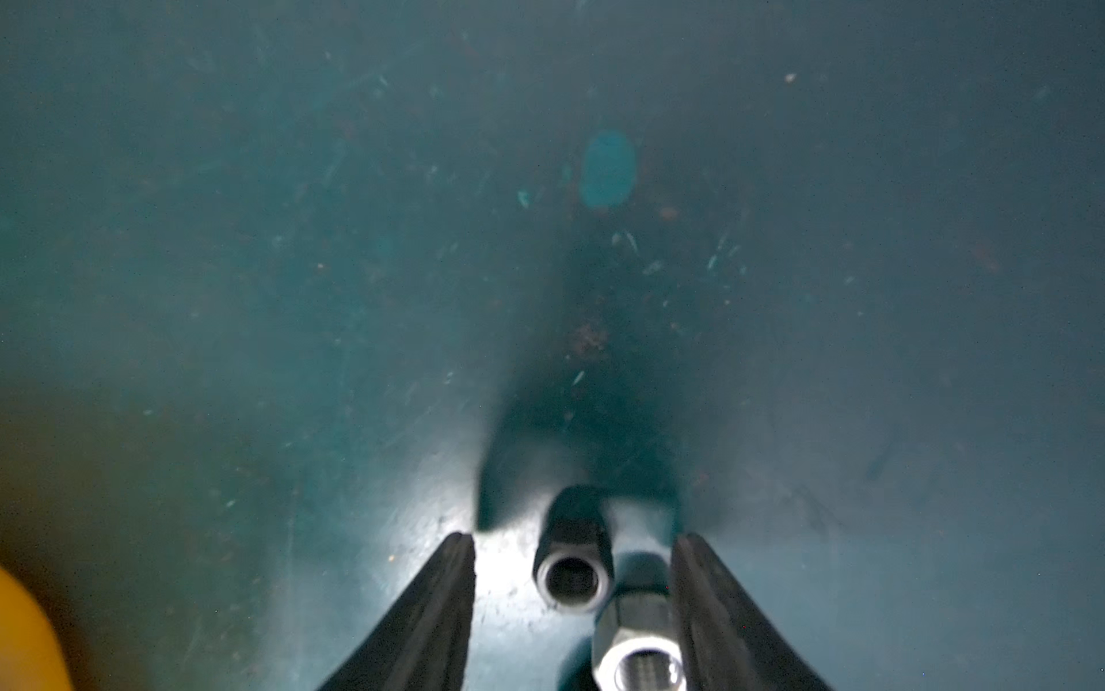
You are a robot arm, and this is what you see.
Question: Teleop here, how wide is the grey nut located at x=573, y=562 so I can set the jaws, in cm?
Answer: 1.9 cm

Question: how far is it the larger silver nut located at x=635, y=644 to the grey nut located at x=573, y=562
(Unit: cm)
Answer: 2.2 cm

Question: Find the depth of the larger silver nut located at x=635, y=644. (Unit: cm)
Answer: 9.3 cm

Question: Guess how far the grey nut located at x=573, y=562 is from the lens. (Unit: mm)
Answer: 97 mm

